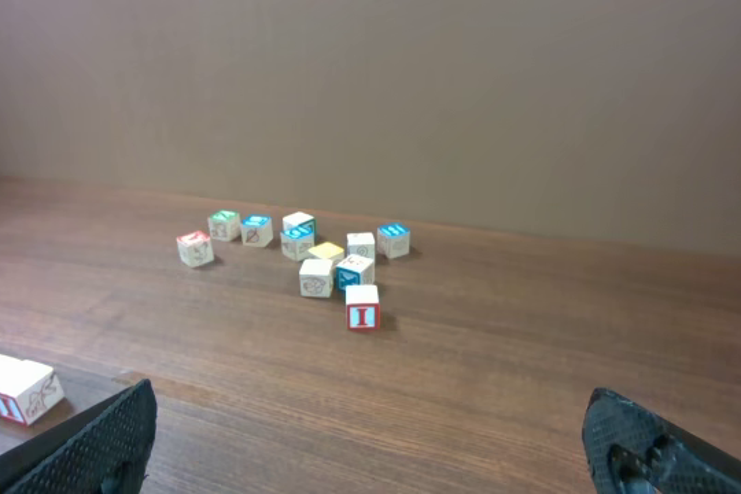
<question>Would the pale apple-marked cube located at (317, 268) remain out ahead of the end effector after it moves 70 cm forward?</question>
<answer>no</answer>
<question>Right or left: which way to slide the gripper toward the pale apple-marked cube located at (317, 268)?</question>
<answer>left</answer>
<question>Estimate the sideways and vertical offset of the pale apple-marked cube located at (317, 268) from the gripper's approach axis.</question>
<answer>left: 5.6 cm / down: 14.0 cm</answer>
